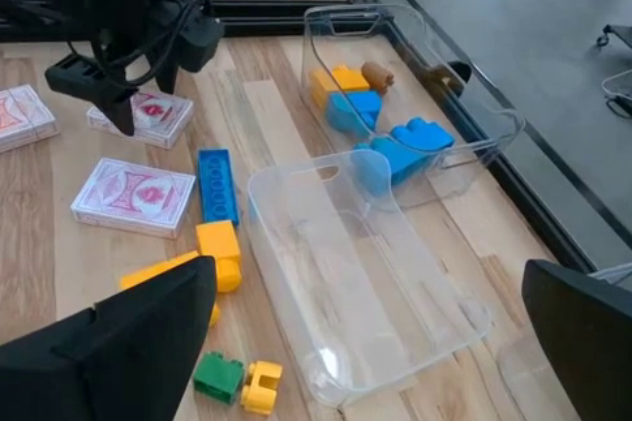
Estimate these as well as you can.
Does the left side of the frame lie nearer to the blue brick at (220, 206) than the right side does?
Answer:
yes
If I nudge the blue brick at (220, 206) horizontally to decrease its separation from the gripper, does it move right or left?
Answer:
right
